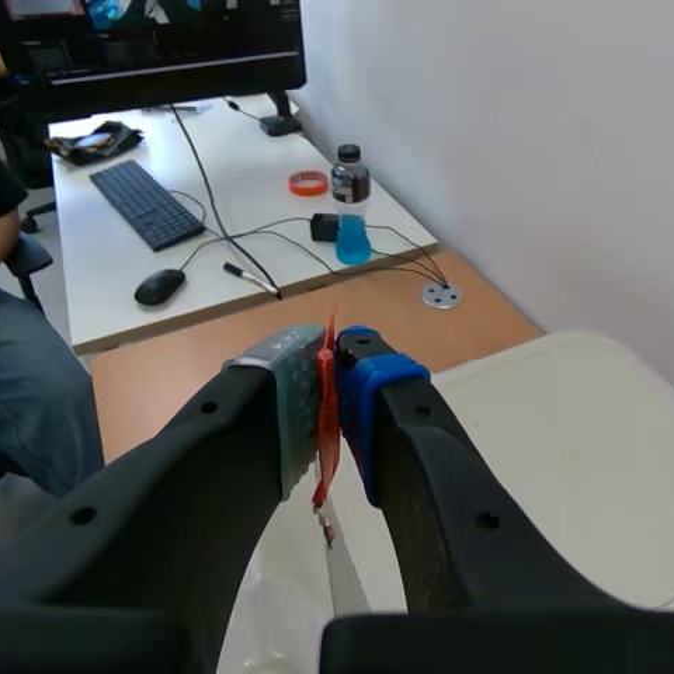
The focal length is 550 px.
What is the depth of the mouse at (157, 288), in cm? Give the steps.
Real size ≈ 9.1 cm
Edge pixels: (142, 304), (176, 269)
Size in the image = √((176 - 142)² + (304 - 269)²) = 49 px
Distance from the camera = focal length · real size / size in the image = 550 · 9.1 / 49 = 102.1 cm
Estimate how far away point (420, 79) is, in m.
1.033
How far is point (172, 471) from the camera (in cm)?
7.2
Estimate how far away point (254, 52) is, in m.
1.204
